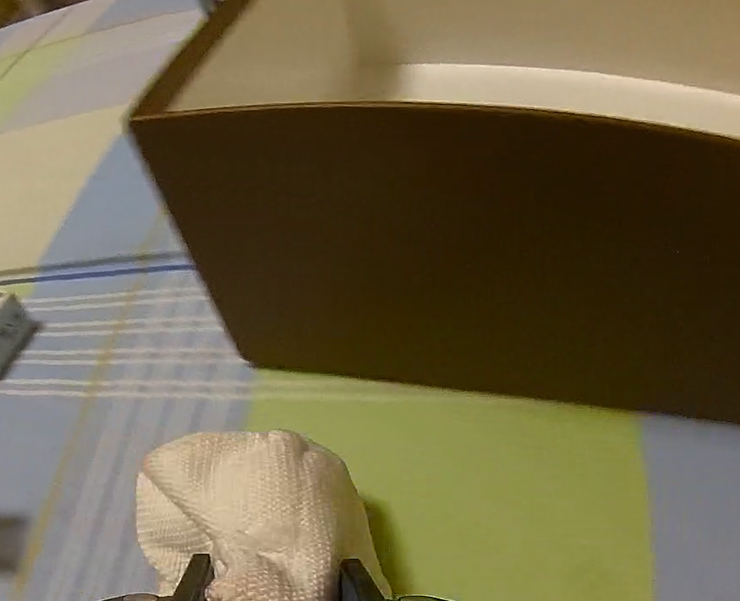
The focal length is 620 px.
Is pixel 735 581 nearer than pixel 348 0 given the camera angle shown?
Yes

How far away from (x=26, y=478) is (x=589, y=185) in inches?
9.18

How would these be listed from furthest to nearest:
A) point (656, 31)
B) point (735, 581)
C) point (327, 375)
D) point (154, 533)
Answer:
point (656, 31) → point (327, 375) → point (735, 581) → point (154, 533)

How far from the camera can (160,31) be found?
510 mm

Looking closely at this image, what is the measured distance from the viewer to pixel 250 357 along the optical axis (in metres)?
0.245

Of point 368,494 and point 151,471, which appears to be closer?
point 151,471

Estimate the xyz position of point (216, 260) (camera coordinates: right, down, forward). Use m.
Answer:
(-0.049, -0.014, 0.204)

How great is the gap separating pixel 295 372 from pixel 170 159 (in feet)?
0.345

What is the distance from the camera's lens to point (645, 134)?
133 mm

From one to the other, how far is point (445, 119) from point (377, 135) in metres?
0.018

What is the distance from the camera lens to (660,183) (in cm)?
14.1

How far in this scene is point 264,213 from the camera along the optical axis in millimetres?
182

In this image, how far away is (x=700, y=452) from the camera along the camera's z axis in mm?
202

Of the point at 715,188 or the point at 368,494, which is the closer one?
the point at 715,188

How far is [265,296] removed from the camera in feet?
0.700

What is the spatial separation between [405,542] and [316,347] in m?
0.077

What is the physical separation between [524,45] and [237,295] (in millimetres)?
259

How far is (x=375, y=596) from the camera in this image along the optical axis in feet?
0.334

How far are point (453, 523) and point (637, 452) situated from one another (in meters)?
0.071

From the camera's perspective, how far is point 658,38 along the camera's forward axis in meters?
0.334

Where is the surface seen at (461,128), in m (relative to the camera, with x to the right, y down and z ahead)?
(0.022, -0.041, 0.145)

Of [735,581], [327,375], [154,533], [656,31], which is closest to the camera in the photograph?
[154,533]

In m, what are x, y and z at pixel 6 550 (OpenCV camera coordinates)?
(-0.142, 0.094, 0.204)
